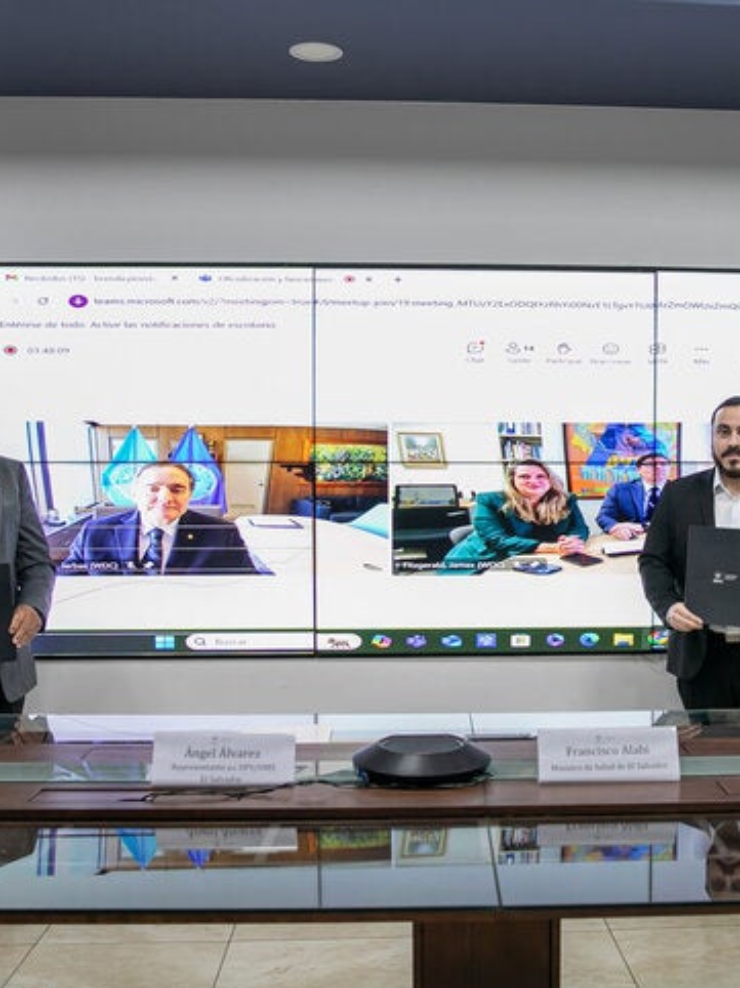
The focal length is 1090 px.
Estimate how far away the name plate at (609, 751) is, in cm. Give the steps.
Endpoints: (536, 755), (680, 754)
True size ≈ 22.8 cm
Size in the image = sqrt((680 - 536)^2 + (755 - 754)^2) = 144 px
Distance from the camera = focal length * true size / size in the image = 1090 * 22.8 / 144 = 172.6 cm
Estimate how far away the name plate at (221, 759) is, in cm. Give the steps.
Endpoints: (151, 759), (296, 759)
True size ≈ 22.7 cm
Size in the image = 296 - 151 = 145 px
Distance from the camera = focal length * true size / size in the image = 1090 * 22.7 / 145 = 170.6 cm
